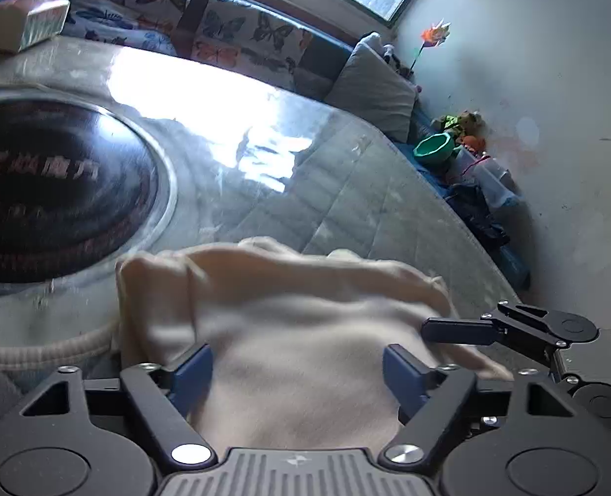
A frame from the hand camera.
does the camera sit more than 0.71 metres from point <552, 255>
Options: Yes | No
Yes
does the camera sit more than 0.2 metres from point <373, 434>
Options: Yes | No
No
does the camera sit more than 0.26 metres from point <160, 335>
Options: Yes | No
No
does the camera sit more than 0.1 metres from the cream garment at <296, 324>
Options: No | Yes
Yes
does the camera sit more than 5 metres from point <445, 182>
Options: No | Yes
No
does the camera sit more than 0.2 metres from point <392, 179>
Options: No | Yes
Yes
